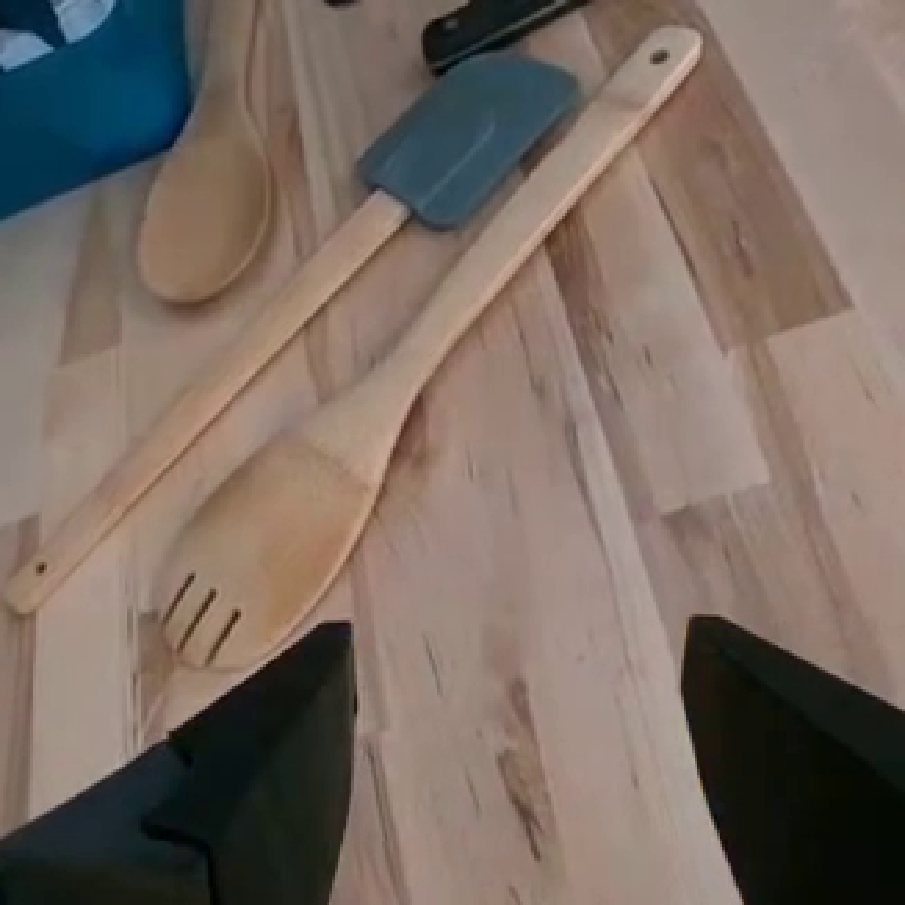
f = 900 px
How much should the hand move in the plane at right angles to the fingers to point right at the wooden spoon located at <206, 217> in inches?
Left: 4.7 in / up: 1.2 in.
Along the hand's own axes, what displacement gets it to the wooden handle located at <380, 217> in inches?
Left: 1.6 in / up: 1.3 in / forward: 11.0 in.
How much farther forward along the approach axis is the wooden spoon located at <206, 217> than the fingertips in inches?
Approximately 12.4 in.
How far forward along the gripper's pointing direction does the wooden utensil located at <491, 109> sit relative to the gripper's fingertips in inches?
Approximately 11.9 in.
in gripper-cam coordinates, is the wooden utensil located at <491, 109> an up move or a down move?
Up.
